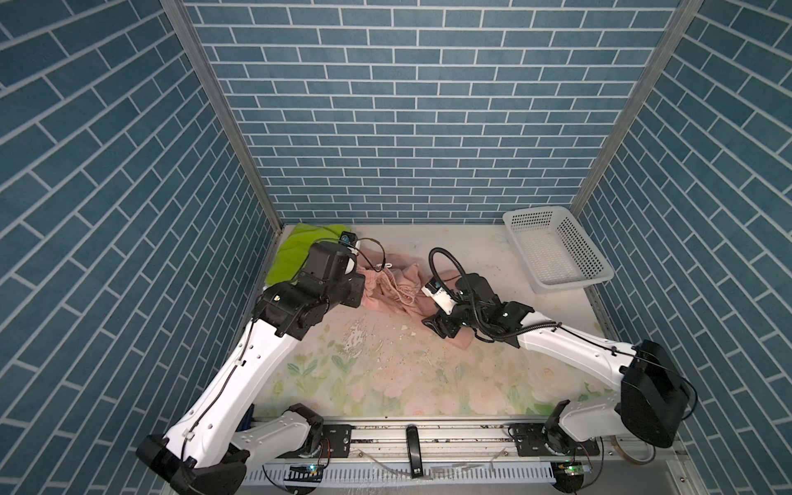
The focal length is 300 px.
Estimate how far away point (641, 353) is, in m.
0.45
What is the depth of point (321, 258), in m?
0.49
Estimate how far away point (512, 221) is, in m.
1.17
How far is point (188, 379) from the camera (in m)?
0.77
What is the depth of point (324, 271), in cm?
49.4
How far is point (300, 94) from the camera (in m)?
0.89
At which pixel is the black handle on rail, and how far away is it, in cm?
(413, 438), 71.8 cm
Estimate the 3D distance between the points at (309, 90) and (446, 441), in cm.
102.9
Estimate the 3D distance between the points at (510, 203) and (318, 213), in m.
0.78
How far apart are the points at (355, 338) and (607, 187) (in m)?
0.98
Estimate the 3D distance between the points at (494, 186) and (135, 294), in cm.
107.6
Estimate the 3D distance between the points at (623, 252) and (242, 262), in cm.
124.0
